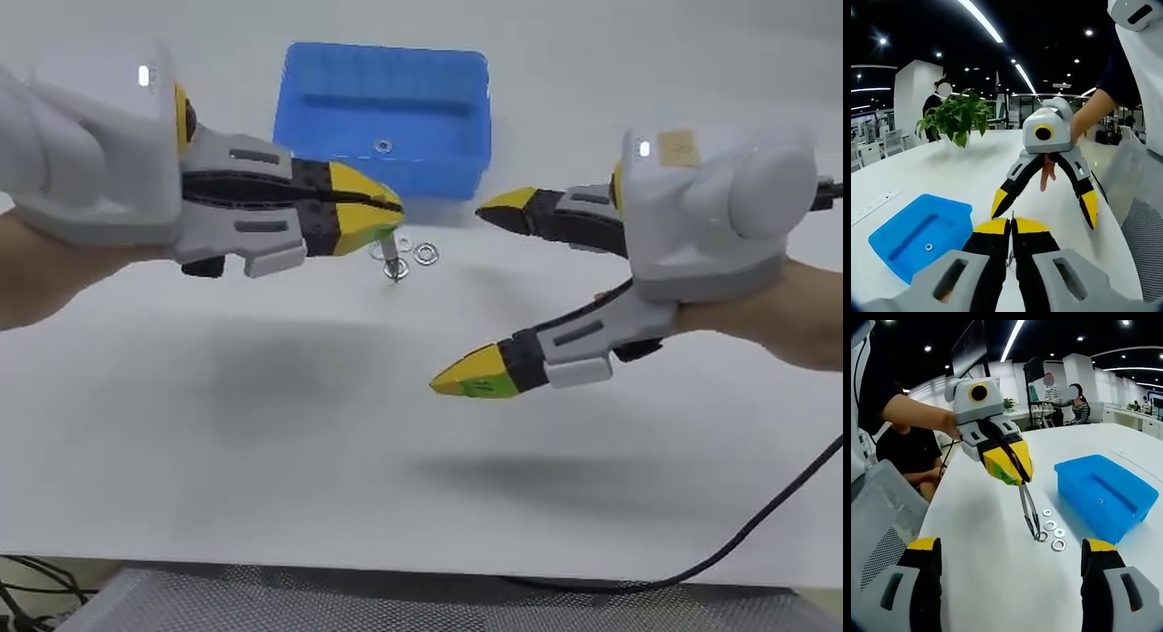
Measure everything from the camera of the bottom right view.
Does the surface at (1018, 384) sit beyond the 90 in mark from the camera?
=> Yes
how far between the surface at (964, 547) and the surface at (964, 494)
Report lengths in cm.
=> 15
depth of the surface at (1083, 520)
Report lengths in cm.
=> 18
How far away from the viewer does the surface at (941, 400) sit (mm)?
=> 3628
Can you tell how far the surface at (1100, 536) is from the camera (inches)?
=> 5
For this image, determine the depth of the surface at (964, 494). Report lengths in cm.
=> 31
